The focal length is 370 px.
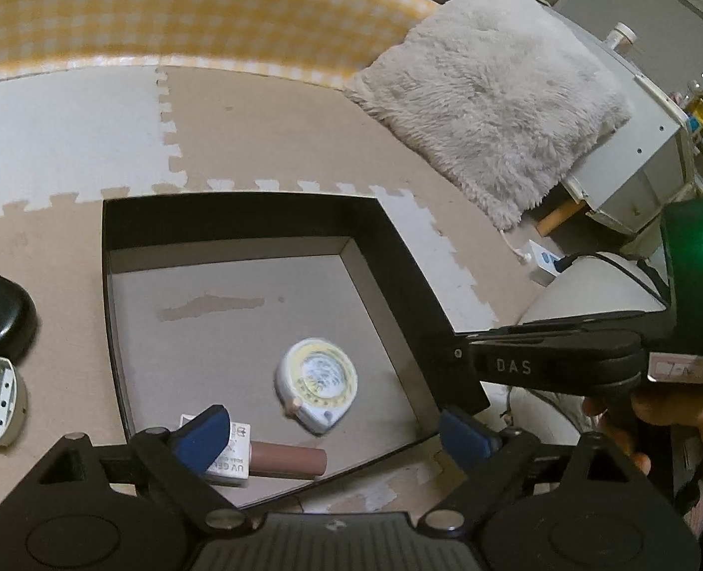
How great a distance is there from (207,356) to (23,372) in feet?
0.408

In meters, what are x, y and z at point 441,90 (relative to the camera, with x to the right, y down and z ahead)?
(0.137, -0.297, 0.495)

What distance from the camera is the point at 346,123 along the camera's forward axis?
20.54 inches

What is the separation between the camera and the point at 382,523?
0.185ft

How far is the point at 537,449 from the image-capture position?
0.083 meters

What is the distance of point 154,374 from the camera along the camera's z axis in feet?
0.642

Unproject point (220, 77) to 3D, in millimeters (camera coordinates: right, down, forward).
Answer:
(-185, -312, 461)

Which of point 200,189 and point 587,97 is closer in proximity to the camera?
point 200,189

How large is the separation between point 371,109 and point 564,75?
1.056ft

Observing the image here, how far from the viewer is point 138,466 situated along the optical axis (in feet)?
0.249

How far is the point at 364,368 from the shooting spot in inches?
10.58

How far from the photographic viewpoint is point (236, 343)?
23.4 cm

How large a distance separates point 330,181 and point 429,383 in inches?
9.86

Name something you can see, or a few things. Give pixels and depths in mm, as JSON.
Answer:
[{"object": "brown tube", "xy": [287, 461], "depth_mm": 185}, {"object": "small white packet", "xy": [231, 464], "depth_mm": 167}, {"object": "round tape measure", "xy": [317, 384], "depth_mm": 224}, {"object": "black box", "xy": [245, 219], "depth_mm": 247}]

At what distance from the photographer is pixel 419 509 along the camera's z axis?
21.9 cm

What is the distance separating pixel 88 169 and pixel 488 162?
507mm

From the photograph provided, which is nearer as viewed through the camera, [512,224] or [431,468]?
[431,468]

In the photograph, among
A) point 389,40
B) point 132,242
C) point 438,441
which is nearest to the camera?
point 132,242
